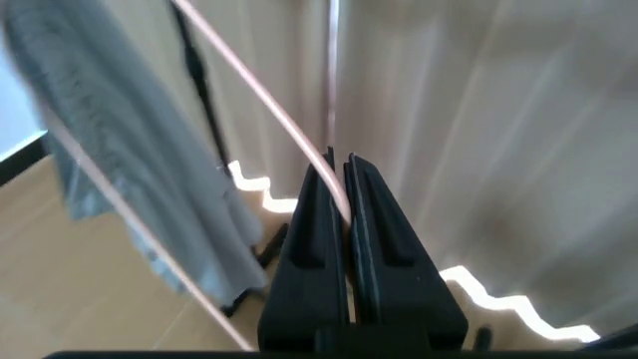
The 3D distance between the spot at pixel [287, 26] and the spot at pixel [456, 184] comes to 0.541 m.
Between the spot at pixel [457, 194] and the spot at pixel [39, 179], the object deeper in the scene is the spot at pixel [39, 179].
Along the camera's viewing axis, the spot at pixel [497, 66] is 0.544 m out.
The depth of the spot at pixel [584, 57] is 0.482 m.
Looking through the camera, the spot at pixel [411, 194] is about 0.909 m away.
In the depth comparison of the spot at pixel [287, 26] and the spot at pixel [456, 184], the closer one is the spot at pixel [287, 26].
